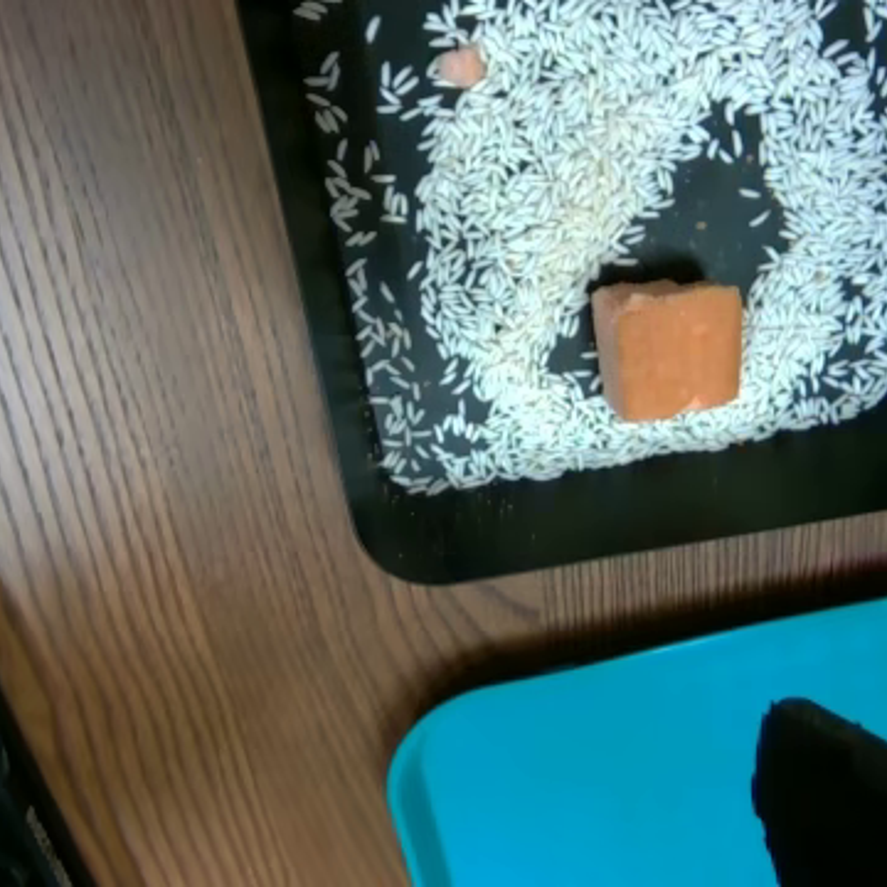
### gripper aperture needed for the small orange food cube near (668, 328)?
0.039 m

